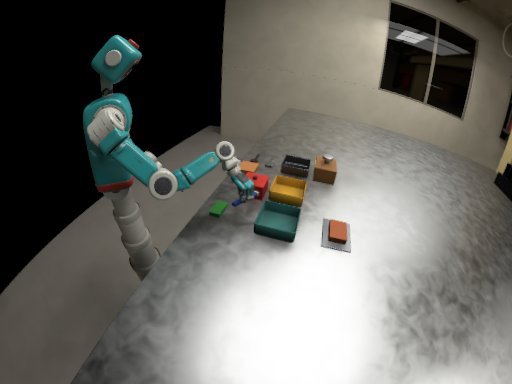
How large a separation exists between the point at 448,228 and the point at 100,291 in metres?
2.153

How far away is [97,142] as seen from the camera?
0.431m

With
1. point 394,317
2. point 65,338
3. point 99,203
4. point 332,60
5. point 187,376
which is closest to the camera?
point 187,376

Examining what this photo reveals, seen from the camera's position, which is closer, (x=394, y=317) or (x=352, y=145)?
(x=394, y=317)

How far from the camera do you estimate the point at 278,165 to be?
3.534 ft

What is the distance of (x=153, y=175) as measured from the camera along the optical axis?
1.714 ft

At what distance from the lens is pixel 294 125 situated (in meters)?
1.721

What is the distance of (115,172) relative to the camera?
0.588 m

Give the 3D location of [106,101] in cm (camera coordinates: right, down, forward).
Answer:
(-42.1, -25.5, 47.8)

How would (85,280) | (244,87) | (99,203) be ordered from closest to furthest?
(85,280), (99,203), (244,87)

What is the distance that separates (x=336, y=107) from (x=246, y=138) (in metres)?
1.626

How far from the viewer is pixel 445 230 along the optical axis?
71.0 cm

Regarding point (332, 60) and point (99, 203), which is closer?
point (99, 203)

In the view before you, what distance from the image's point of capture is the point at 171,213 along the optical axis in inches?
79.01

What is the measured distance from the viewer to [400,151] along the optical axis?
1.505 meters

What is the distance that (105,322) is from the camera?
101.5 centimetres

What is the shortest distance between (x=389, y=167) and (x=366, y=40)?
2447 mm

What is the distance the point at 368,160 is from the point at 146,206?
204.3cm

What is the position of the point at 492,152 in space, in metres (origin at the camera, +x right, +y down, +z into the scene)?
(4.376, -0.731, 2.269)

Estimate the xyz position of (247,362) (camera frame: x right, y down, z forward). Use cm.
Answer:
(-1.7, 34.6, 34.9)

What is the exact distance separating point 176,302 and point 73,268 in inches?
63.46

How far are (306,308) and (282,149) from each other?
0.954 metres

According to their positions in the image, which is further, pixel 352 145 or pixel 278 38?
pixel 278 38
